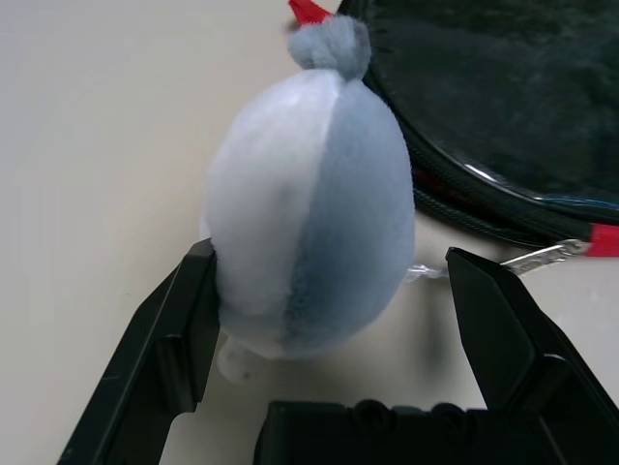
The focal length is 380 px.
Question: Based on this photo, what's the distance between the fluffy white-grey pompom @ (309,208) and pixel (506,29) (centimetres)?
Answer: roughly 14.6 centimetres

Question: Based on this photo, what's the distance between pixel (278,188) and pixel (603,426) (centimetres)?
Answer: roughly 8.1 centimetres

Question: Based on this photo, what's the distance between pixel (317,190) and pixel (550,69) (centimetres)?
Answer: roughly 13.9 centimetres

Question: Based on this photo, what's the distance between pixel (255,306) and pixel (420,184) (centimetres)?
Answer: roughly 9.3 centimetres

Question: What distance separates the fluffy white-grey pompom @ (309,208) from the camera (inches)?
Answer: roughly 3.7 inches

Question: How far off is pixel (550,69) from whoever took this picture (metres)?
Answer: roughly 0.165 metres

